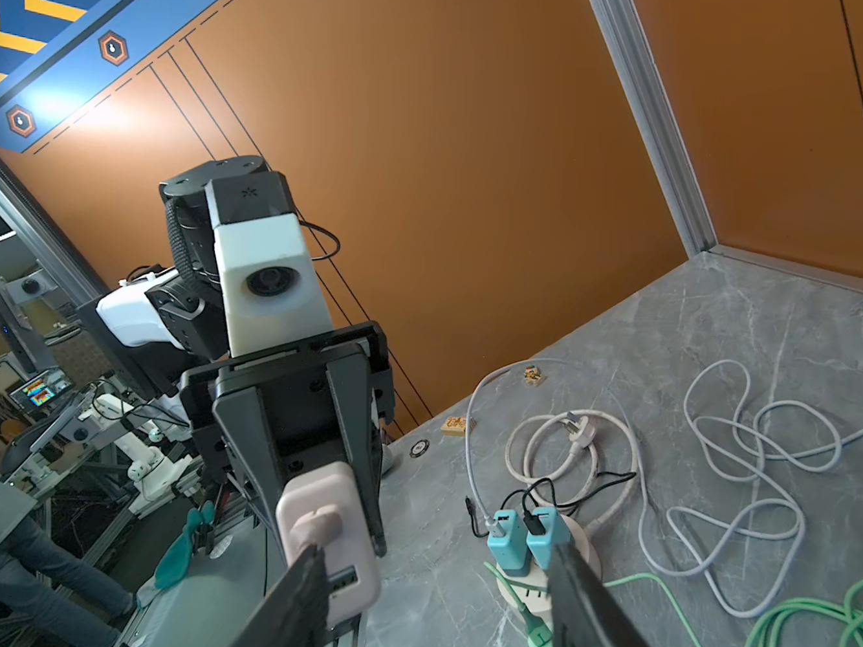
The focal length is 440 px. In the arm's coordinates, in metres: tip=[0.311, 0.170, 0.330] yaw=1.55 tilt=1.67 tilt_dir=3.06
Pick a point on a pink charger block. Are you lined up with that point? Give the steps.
Pink charger block: pixel (342, 565)
Going straight down, the gripper lands: below the picture
Offset right in the picture ~ -0.043 m
Offset up in the picture ~ 0.033 m
Picture right, in the arm's axes = (cos(yaw), sin(yaw)) = (cos(1.55), sin(1.55)) = (0.021, 1.000)
Picture up, in the arm's axes = (-sin(yaw), cos(yaw)) = (-1.000, 0.021)
Move = offset right * picture right + offset up * picture up = -0.043 * (0.021, 1.000) + 0.033 * (-1.000, 0.021) = (-0.034, -0.042) m
Goal = tip + move = (0.311, 0.170) + (-0.034, -0.042) = (0.277, 0.128) m
Length of the move = sqrt((-0.034)**2 + (-0.042)**2) = 0.054 m
Lined up (within 0.02 m)? 0.054 >= 0.02, so no
